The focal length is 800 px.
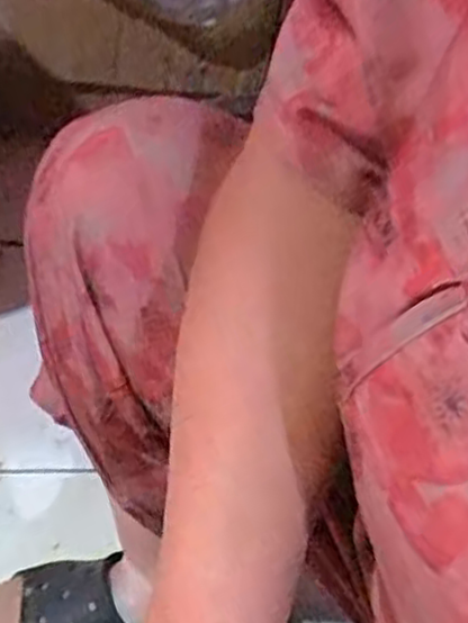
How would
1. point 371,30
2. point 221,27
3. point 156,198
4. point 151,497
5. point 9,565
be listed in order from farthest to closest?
point 221,27 → point 9,565 → point 151,497 → point 156,198 → point 371,30

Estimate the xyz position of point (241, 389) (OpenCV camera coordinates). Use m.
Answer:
(0.002, 0.029, 0.292)

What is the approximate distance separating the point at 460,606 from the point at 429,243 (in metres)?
0.09

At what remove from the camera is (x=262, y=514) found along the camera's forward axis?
27.8 centimetres

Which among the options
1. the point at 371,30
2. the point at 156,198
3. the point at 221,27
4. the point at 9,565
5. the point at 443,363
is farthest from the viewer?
the point at 221,27

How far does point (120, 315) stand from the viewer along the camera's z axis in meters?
0.36

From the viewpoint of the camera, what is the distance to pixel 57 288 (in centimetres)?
37.4

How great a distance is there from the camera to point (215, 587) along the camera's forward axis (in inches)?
10.40

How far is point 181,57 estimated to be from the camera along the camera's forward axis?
1.03 metres

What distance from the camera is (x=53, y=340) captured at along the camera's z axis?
401 millimetres

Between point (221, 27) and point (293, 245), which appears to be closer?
point (293, 245)

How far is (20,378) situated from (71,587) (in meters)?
0.28

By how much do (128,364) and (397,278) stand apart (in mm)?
171

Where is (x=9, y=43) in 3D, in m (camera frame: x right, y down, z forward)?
(-0.284, -0.336, 1.017)

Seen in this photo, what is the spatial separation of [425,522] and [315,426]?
0.271 ft

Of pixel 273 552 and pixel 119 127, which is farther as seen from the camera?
pixel 119 127

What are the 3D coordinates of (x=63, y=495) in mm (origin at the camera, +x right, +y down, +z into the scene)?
(-161, 174, 739)

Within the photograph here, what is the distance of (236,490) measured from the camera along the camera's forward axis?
280 millimetres

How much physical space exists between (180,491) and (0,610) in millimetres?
407

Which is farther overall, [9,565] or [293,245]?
[9,565]

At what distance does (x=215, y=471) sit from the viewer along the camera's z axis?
0.936ft

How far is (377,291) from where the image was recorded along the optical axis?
0.768 ft

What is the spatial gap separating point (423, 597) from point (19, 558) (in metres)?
0.55
